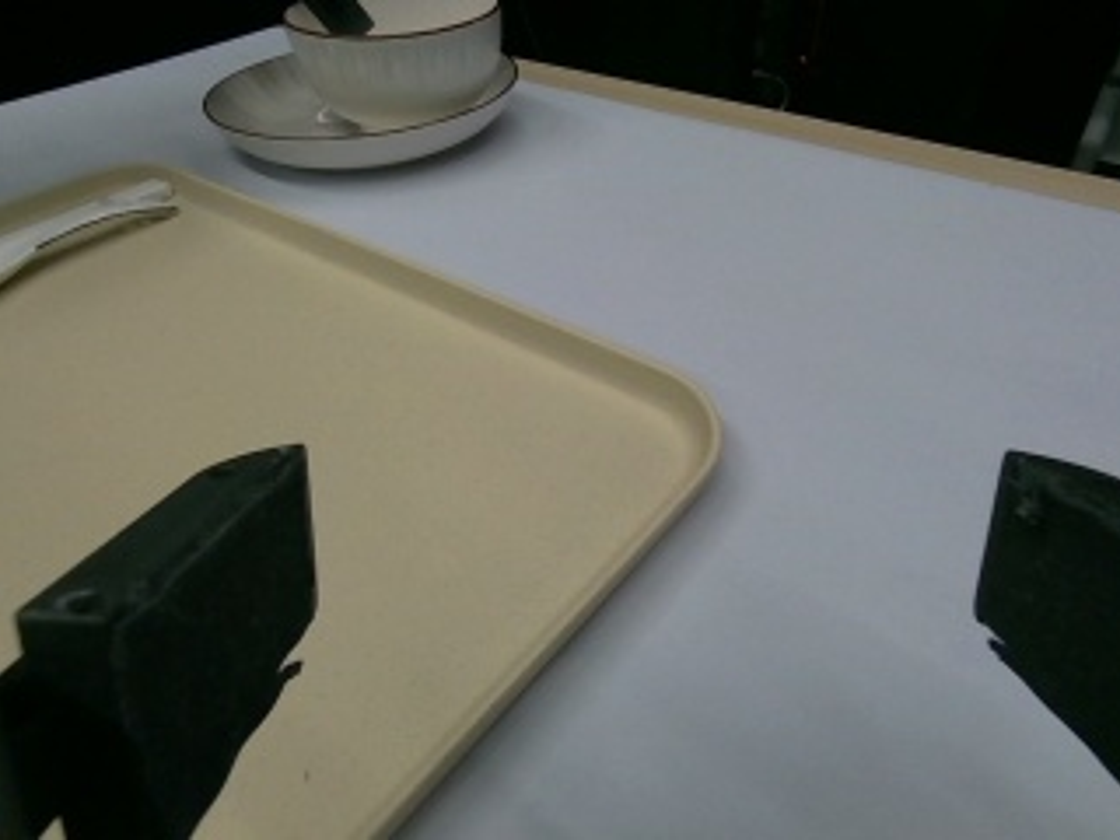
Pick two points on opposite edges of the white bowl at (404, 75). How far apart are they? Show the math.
Actual span ≈ 10.3 cm
Edge pixels: (299, 63), (498, 63)
Apparent span = 498 − 299 = 199 px
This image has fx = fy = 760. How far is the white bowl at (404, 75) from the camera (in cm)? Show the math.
Distance = focal length × actual span / apparent span = 760 × 10.3 / 199 = 39.3 cm
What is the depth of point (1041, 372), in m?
0.27
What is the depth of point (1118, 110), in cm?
136.2
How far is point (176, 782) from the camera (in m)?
0.07
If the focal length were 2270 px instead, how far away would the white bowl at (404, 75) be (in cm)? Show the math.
Distance = focal length × actual span / apparent span = 2270 × 10.3 / 199 = 117.5 cm
